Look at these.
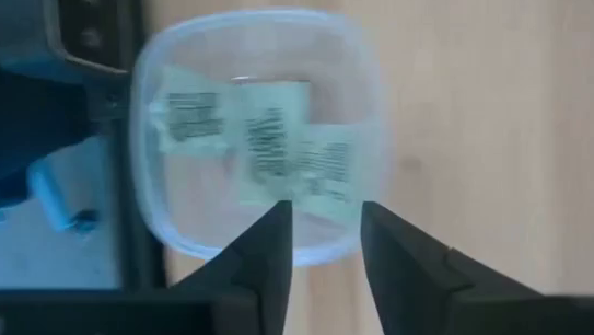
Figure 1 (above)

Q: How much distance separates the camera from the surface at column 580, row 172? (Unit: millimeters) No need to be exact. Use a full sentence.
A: The depth of the surface at column 580, row 172 is 158 mm.
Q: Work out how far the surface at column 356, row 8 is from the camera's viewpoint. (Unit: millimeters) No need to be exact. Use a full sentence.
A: Judging by eye, the surface at column 356, row 8 is 159 mm from the camera.
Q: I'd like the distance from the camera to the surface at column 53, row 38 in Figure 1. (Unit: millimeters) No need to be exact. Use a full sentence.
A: Measured from the camera, the surface at column 53, row 38 in Figure 1 is 115 mm away.
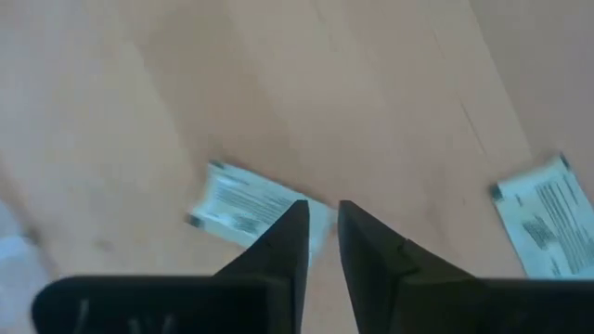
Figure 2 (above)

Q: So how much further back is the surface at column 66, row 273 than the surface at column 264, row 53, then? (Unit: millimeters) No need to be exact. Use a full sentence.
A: The range offset of the surface at column 66, row 273 beyond the surface at column 264, row 53 is 21 mm.
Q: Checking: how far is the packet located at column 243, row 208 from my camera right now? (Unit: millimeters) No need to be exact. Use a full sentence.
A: From the viewpoint of this photo, the packet located at column 243, row 208 is 138 mm away.
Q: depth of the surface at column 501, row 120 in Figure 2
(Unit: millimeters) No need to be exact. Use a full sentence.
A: Seen from the camera, the surface at column 501, row 120 in Figure 2 lies at a depth of 122 mm.
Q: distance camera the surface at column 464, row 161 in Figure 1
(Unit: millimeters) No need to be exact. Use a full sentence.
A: Relative to the camera, the surface at column 464, row 161 in Figure 1 sits at a depth of 161 mm.
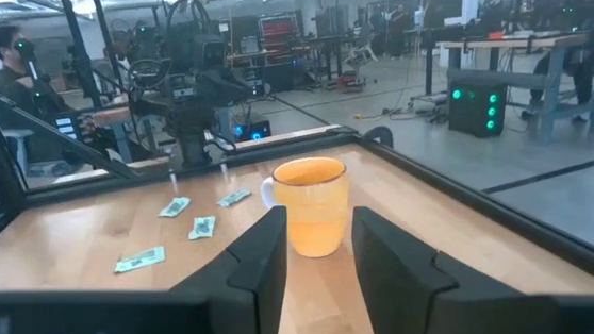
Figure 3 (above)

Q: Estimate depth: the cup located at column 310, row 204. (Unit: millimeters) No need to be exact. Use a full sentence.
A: The camera is separated from the cup located at column 310, row 204 by 377 mm.
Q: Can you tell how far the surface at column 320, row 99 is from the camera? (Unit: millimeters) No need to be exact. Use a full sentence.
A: In camera coordinates, the surface at column 320, row 99 has a depth of 4615 mm.
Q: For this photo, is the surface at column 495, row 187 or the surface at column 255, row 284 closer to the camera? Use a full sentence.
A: Of the surface at column 495, row 187 and the surface at column 255, row 284, the shallower in depth is the surface at column 255, row 284.
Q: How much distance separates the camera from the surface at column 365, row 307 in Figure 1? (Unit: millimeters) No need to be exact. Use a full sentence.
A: From where the picture was taken, the surface at column 365, row 307 in Figure 1 is about 168 mm away.
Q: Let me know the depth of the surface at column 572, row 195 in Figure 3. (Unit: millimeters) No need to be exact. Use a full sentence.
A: The image puts the surface at column 572, row 195 in Figure 3 at a depth of 2102 mm.
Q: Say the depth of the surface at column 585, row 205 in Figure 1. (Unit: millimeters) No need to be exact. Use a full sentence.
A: Measured from the camera, the surface at column 585, row 205 in Figure 1 is 159 mm away.
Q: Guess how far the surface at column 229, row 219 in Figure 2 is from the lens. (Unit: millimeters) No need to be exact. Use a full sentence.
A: From the lens, the surface at column 229, row 219 in Figure 2 is about 139 mm away.
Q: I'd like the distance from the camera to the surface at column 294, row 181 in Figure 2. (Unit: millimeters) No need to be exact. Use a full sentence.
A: The surface at column 294, row 181 in Figure 2 is at a depth of 135 mm.
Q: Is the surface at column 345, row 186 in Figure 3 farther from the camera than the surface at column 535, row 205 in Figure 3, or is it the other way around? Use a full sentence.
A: As for the surface at column 345, row 186 in Figure 3 and the surface at column 535, row 205 in Figure 3, the farther away is the surface at column 535, row 205 in Figure 3.
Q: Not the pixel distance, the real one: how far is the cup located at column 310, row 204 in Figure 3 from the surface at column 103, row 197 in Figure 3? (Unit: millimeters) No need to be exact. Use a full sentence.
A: A straight line from the cup located at column 310, row 204 in Figure 3 to the surface at column 103, row 197 in Figure 3 would be 511 mm long.
